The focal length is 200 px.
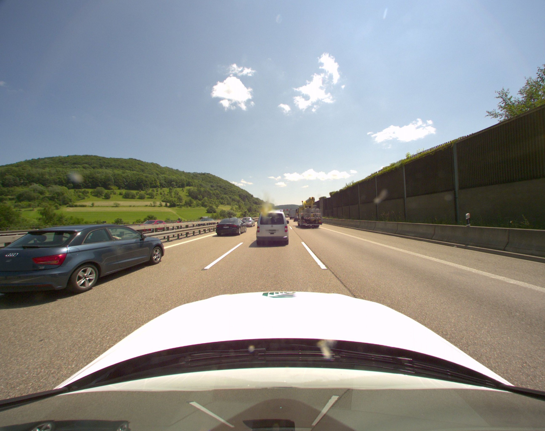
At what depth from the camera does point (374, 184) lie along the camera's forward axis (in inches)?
879

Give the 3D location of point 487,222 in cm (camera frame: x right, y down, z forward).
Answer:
(1038, 42, 1002)

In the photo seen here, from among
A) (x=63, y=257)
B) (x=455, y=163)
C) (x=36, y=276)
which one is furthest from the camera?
(x=455, y=163)

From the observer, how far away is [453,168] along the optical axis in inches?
475

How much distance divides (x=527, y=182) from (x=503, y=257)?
4082mm

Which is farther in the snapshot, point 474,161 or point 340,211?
point 340,211

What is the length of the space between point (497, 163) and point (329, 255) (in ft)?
30.7

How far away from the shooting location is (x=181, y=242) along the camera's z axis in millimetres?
12609

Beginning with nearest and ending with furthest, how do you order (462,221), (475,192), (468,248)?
1. (468,248)
2. (462,221)
3. (475,192)

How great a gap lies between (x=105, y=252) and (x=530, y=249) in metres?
12.6

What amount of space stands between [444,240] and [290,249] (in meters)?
7.79

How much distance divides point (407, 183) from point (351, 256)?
12486mm

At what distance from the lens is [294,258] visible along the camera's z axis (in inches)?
289

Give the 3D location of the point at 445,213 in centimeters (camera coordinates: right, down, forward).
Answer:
(1055, -2, 1275)

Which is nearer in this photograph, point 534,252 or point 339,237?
point 534,252

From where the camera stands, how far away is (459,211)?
1166 cm

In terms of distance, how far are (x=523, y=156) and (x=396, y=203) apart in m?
9.85

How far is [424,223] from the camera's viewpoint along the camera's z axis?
11919mm

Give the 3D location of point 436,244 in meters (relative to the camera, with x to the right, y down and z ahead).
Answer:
(7.92, 1.47, 10.07)

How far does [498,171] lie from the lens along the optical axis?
9.55 metres

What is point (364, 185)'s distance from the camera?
25.1 metres

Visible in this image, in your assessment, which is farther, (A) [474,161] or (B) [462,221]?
(A) [474,161]

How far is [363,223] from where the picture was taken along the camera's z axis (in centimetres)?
2079
